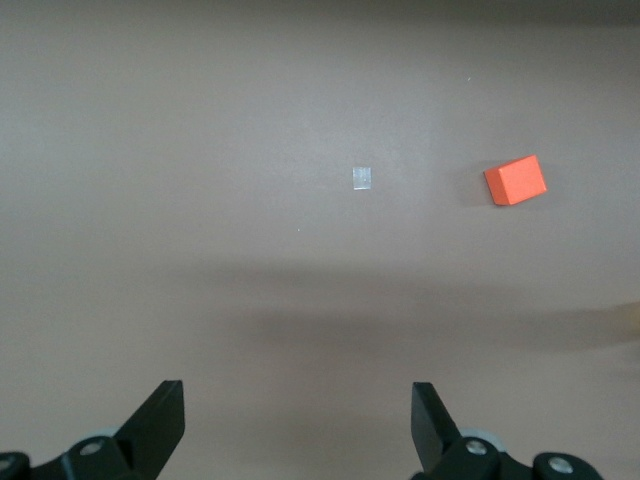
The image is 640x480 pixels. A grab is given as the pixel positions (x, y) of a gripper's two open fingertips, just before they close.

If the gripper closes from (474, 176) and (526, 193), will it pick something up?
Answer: No

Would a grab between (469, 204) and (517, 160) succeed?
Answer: No

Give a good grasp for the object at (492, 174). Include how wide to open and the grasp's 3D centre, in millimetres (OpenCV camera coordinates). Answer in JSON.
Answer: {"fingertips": [[502, 156], [517, 206]], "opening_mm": 69, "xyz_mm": [249, -84, 514]}

